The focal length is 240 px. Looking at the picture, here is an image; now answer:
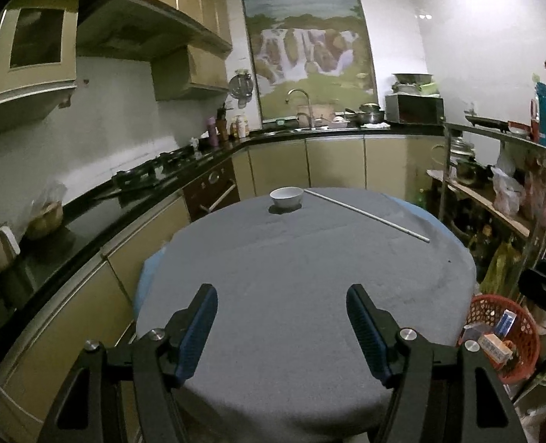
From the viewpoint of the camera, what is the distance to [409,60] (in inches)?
63.12

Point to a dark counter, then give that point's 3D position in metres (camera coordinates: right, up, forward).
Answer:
(121, 211), at (-0.444, 0.030, 0.593)

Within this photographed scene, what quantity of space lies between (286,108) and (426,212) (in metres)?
1.816

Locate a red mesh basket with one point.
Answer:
[512, 332]

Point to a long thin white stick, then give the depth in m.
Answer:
(367, 214), 0.703 m

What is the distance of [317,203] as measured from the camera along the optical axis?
85.1 centimetres

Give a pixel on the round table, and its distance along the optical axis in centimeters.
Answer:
[300, 271], 51.6 centimeters

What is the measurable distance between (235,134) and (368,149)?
1229 millimetres

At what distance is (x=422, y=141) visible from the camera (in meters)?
1.459

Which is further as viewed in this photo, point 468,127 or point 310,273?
point 468,127

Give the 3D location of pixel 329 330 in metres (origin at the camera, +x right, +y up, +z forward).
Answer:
(0.094, -0.182, 0.359)

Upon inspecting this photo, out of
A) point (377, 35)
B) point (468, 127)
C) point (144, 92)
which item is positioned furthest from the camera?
point (377, 35)

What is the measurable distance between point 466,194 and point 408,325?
0.871m

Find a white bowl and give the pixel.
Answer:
(286, 196)

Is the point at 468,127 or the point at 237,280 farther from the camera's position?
the point at 468,127

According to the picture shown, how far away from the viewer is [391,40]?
1.552 metres

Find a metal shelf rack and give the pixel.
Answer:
[543,227]

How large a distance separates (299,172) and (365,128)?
0.614 m

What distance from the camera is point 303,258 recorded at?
0.561 meters

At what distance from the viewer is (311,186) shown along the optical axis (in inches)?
69.30

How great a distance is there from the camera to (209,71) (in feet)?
5.226

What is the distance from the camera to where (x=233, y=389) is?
0.279 meters

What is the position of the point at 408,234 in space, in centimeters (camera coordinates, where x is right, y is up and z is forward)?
(36.7, -3.5, 56.9)
